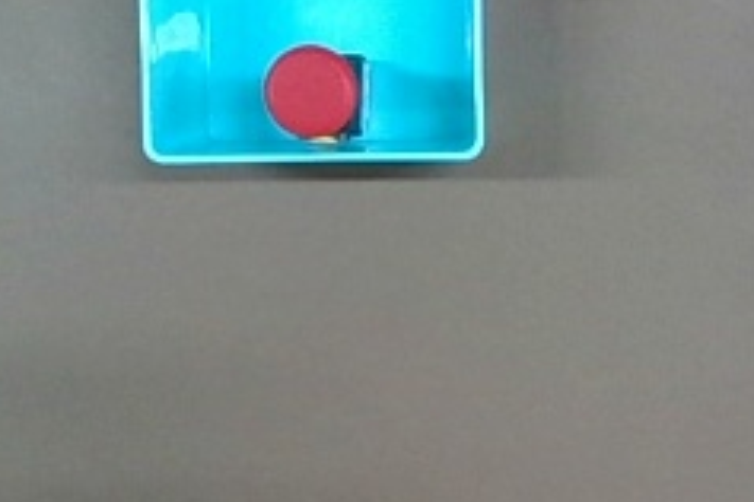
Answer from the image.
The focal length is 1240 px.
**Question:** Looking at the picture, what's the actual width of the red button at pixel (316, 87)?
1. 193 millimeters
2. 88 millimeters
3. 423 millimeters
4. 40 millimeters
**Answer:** 4.

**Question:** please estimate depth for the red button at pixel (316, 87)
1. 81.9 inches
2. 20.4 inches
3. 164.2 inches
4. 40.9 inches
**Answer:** 2.

